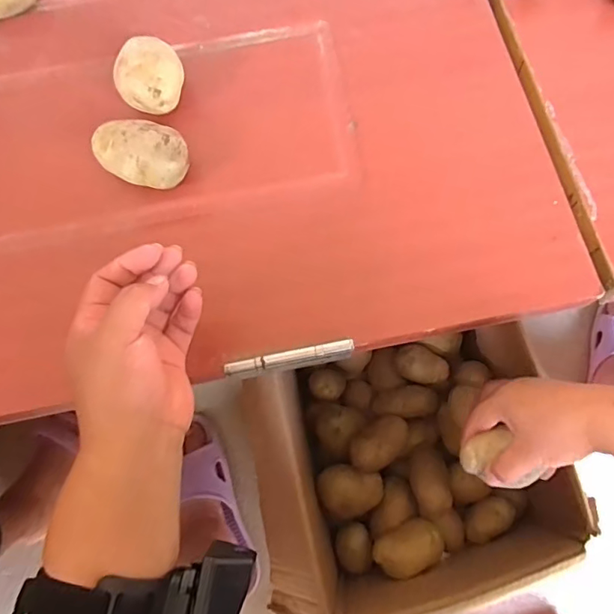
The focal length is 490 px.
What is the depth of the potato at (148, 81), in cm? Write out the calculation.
Endpoints: (148, 36), (149, 115)
Actual size ≈ 7.5 cm
Size in pixels = √((149 − 148)² + (115 − 36)²) = 79 px
Depth = focal length × actual size ÷ size in pixels = 490 × 7.5 ÷ 79 = 46.5 cm
